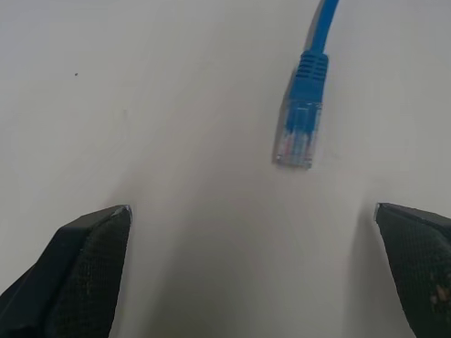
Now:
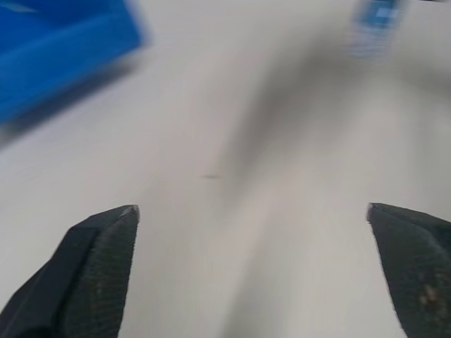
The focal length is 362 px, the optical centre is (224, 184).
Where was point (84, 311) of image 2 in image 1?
on the gripper
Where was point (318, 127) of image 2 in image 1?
out of view
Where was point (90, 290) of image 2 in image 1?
on the gripper
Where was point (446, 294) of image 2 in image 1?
on the gripper
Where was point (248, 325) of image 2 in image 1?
[324, 89]
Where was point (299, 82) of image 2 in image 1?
out of view
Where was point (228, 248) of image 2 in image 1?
[295, 7]
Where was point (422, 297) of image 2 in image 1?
on the gripper
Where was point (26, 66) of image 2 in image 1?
out of view
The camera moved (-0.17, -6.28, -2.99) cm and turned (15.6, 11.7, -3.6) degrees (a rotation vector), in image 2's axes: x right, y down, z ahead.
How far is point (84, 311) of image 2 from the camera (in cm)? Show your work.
Same point in image 1: it moves with the camera, so can't triangulate
Depth by eye ≈ 6.5 cm
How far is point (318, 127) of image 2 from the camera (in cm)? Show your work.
Same point in image 1: out of view, so can't triangulate
Depth by eye ≈ 26.7 cm
